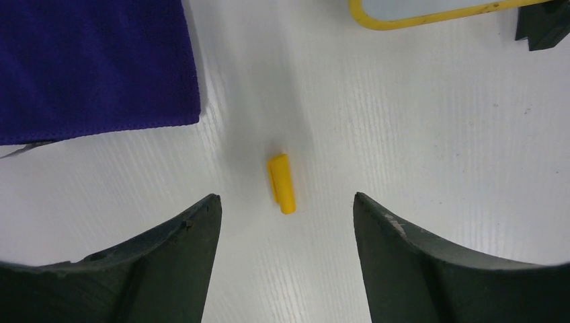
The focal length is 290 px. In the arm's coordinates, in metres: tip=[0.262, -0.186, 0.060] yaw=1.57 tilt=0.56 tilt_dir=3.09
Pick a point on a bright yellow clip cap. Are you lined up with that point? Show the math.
Bright yellow clip cap: at (277, 165)
Where the gripper would land: (284, 168)
Error right in the image ≈ -0.004 m
Error up in the image ≈ 0.003 m
Image right, in the arm's axes = (cos(yaw), sin(yaw)) = (cos(1.57), sin(1.57)) = (0.001, 1.000)
Image up, in the arm's axes = (-sin(yaw), cos(yaw)) = (-1.000, 0.001)
Move = error right × image right + error up × image up = -0.004 × (0.001, 1.000) + 0.003 × (-1.000, 0.001) = (-0.003, -0.004) m
Goal = tip + move = (0.262, -0.186) + (-0.003, -0.004) = (0.259, -0.190) m
Length of the move = √((-0.003)² + (-0.004)²) = 0.005 m
Lined up (within 0.02 m)? 0.005 < 0.02, so yes
